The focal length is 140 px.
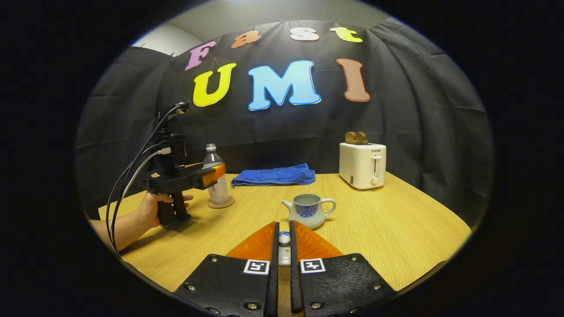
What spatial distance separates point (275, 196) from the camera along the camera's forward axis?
1.463 ft

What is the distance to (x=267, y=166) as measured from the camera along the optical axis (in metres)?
0.700

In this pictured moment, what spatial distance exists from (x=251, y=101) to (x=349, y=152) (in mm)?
522

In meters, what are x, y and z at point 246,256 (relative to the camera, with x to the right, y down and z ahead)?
(-0.025, 0.075, 0.075)

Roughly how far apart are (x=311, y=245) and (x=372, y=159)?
395 millimetres

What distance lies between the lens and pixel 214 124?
0.670 metres

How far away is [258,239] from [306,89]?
68.5cm

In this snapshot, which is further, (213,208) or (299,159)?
(299,159)

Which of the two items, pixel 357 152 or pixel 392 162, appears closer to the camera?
pixel 357 152

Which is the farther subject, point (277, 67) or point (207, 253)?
point (277, 67)

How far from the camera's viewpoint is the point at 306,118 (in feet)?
2.017

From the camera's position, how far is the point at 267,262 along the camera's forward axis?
65 mm

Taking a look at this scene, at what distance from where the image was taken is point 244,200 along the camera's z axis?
41.5cm

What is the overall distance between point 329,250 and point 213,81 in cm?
91.7

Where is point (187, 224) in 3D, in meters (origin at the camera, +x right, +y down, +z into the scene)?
(-0.238, 0.176, 0.258)

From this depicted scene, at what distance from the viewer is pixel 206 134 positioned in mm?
687

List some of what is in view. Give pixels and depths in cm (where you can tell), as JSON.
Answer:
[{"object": "teapot lid", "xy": [284, 247], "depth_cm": 9.6}, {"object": "white toaster", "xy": [361, 165], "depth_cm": 39.6}, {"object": "wooden table", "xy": [396, 234]}, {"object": "folded blue towel", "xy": [276, 175], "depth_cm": 58.5}]

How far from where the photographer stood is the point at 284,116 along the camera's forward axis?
2.046 feet
